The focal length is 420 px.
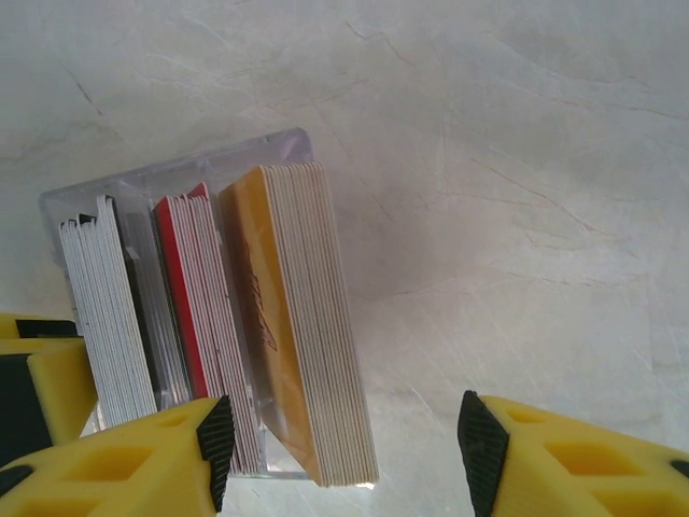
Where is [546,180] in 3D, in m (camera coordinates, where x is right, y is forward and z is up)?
(0.082, 0.168, 0.032)

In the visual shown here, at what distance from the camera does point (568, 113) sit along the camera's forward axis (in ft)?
0.537

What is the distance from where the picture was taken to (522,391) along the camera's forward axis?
0.178 meters

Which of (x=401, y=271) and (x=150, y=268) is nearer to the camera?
(x=150, y=268)

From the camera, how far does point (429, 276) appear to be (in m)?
0.177

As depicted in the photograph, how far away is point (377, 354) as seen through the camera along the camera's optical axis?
18.4cm

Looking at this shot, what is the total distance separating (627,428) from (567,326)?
0.164 ft

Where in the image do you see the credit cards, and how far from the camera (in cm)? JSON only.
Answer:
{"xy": [313, 324], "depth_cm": 10.8}

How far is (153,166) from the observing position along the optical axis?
0.611ft

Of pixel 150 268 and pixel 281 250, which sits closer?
pixel 281 250

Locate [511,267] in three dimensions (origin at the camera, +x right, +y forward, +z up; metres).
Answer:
(0.071, 0.173, -0.003)

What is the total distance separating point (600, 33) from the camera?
0.522 feet

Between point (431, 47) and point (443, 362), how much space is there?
12.9 centimetres

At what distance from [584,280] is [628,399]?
53 millimetres

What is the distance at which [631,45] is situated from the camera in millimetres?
158

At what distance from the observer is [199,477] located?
2.96 inches

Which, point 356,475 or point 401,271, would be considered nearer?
point 356,475

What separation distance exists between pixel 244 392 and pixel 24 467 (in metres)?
0.068
